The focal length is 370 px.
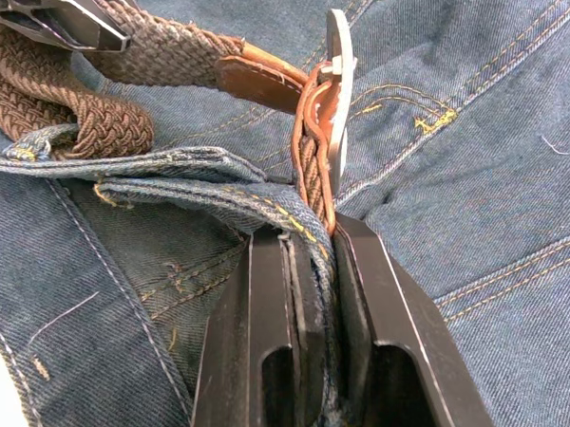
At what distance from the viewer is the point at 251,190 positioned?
0.084 m

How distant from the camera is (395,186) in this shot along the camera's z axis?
0.485 feet

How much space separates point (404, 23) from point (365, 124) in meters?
0.058

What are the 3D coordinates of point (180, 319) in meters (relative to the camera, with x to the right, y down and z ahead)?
(-0.030, 0.030, 0.107)

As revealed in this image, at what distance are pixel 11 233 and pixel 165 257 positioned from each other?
0.051 meters

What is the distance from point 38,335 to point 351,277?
90mm

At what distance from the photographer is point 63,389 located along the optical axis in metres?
0.094

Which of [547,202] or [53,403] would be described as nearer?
[53,403]

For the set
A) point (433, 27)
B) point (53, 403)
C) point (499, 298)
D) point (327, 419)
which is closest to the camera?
point (327, 419)

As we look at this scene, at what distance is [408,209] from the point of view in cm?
14.0

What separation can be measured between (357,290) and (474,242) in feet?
0.296

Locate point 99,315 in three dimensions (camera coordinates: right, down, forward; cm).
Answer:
(-5.3, 2.9, 10.5)

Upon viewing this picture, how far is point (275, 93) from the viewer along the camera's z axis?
108mm

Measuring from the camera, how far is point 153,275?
0.372ft

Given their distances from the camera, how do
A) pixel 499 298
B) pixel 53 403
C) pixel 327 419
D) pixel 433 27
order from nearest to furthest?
1. pixel 327 419
2. pixel 53 403
3. pixel 499 298
4. pixel 433 27

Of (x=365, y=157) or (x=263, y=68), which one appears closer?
(x=263, y=68)

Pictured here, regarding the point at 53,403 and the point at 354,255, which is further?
the point at 53,403

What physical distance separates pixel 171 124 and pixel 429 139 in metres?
0.112

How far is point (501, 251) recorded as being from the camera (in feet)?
0.440

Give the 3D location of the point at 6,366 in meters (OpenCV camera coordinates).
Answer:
(-0.075, 0.041, 0.098)

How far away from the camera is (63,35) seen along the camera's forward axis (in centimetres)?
11.0

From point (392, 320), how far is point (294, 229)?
0.025 metres

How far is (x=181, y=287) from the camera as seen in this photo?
0.112 metres
